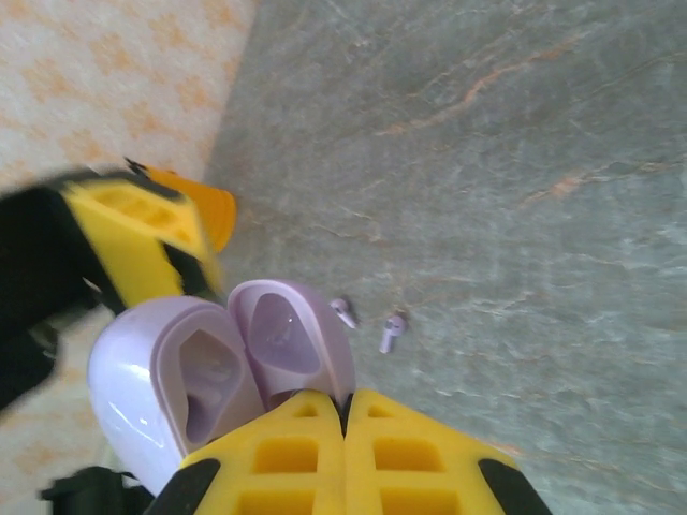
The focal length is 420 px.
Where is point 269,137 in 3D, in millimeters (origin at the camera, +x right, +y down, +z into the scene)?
(-100, -150, 540)

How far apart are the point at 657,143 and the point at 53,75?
0.696 metres

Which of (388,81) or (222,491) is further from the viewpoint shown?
(388,81)

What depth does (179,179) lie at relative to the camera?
0.522 meters

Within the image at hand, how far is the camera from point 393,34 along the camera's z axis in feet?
1.349

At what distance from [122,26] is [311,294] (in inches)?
27.87

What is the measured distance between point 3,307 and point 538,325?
0.871ft

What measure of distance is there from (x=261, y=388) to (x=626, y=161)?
0.826ft

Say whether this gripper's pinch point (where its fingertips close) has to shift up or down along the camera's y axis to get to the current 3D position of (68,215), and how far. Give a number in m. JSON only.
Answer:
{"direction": "up", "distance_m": 0.049}

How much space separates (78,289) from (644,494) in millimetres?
279

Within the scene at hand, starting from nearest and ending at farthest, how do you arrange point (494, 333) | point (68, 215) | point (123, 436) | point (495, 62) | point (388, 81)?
point (123, 436)
point (68, 215)
point (494, 333)
point (495, 62)
point (388, 81)

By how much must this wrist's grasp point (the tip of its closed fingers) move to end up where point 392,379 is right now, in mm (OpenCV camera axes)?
(34, 63, 235)

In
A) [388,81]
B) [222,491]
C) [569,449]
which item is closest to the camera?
[222,491]

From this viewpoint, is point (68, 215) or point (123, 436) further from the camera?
point (68, 215)

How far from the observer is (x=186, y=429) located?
75 millimetres

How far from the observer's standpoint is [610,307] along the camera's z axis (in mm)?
234

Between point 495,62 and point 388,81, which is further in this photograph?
point 388,81

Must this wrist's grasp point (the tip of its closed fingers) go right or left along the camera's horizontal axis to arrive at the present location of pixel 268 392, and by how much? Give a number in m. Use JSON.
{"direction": "left", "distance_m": 0.017}

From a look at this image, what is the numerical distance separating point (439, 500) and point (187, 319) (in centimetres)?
4.9

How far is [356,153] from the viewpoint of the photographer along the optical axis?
412mm

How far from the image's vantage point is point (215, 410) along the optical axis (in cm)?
7.9

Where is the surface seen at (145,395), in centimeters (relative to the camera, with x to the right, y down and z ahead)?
(-3.3, 2.3, 6.9)

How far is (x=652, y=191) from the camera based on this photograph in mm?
231

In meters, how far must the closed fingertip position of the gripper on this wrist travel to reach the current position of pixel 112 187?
0.120

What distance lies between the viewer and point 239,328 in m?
0.085

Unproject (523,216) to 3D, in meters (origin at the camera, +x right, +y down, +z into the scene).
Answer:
(0.118, -0.025, 0.280)

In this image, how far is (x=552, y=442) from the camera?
0.789ft
